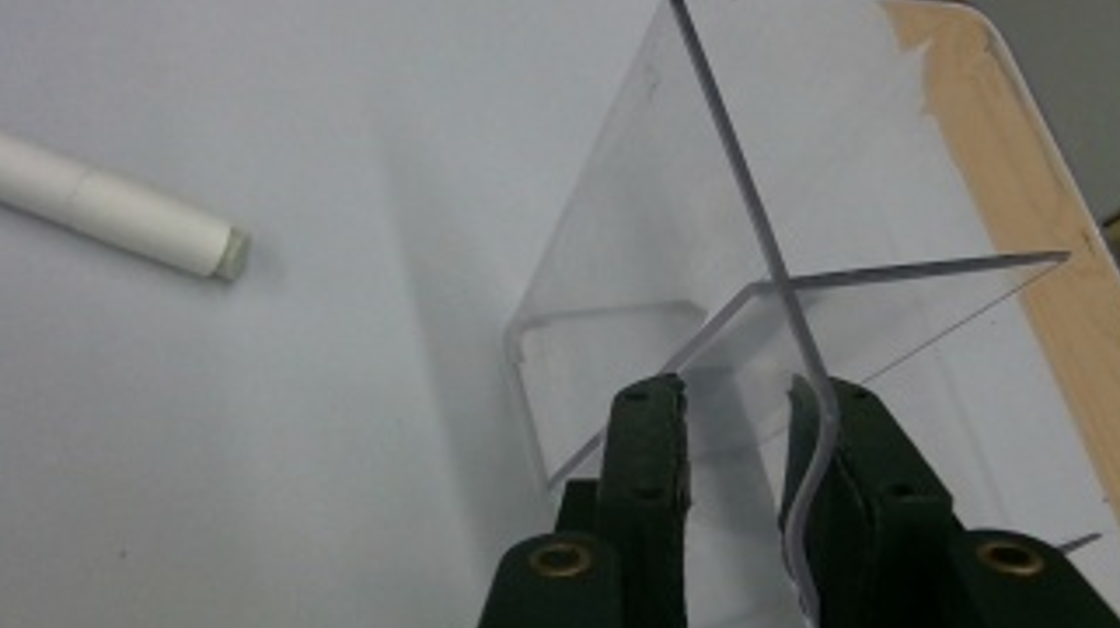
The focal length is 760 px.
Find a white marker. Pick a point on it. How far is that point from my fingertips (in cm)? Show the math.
Where the fingertips would meet: pixel (735, 434), depth: about 11.2 cm
White marker: pixel (12, 172), depth: about 13.6 cm
Forward = object depth - fingertip depth = 13.6 - 11.2 = 2.4 cm
Right of the fingertips: about -12.9 cm
Down from the fingertips: about -4.6 cm
Straight-line distance = sqrt(forward^2 + right^2 + down^2) = sqrt(2.4^2 + (-12.9)^2 + (-4.6)^2) = 13.9 cm
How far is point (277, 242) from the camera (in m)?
0.163
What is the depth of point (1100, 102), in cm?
118.9
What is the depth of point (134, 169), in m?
0.156
